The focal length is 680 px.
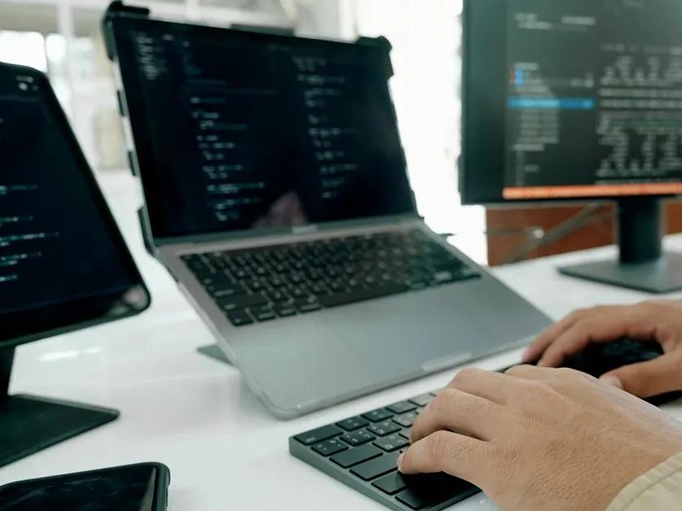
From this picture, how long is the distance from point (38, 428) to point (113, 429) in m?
0.06

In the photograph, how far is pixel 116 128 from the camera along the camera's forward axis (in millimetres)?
3138

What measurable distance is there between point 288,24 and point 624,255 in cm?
296

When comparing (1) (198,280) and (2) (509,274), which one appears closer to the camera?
(1) (198,280)

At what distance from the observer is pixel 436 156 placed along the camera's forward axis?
11.5 ft

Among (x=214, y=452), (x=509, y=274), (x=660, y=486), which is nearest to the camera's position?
(x=660, y=486)

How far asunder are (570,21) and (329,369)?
2.10 feet

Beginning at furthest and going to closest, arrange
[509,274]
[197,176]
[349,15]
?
[349,15] → [509,274] → [197,176]

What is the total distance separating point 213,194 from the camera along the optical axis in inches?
30.0

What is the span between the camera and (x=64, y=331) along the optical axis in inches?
22.5

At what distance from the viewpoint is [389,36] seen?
3514 mm

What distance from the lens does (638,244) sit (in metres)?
1.06

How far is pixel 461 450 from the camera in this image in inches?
15.7

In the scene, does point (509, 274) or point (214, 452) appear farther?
point (509, 274)

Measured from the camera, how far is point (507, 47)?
92 centimetres

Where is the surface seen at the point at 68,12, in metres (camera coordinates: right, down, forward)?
(-1.18, -1.06, 3.06)

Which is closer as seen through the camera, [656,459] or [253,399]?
[656,459]

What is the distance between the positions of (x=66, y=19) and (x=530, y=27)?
8.75 ft

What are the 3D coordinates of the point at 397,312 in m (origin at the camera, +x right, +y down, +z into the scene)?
(0.06, 0.06, 0.70)

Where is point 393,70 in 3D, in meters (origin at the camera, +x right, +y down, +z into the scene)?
(0.07, -0.25, 0.92)

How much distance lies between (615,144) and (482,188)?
0.22 meters

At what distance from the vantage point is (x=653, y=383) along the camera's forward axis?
1.74 feet

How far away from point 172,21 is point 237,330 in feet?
1.21
